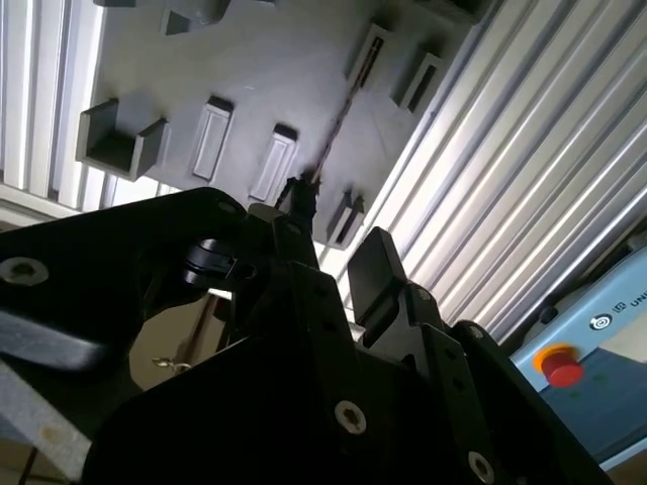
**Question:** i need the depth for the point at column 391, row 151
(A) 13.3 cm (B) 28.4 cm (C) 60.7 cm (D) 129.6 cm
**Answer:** (B) 28.4 cm

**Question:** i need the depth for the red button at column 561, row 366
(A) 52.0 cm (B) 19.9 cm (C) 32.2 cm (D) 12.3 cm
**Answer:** (C) 32.2 cm

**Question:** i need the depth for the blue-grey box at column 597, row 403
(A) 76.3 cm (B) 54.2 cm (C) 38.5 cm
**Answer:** (C) 38.5 cm

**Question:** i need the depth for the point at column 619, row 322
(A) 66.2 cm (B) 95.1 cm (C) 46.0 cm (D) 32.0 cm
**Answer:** (D) 32.0 cm

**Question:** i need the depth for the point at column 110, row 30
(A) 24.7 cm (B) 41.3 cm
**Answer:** (A) 24.7 cm

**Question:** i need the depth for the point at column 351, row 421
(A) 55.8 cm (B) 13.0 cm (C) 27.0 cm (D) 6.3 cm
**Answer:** (D) 6.3 cm

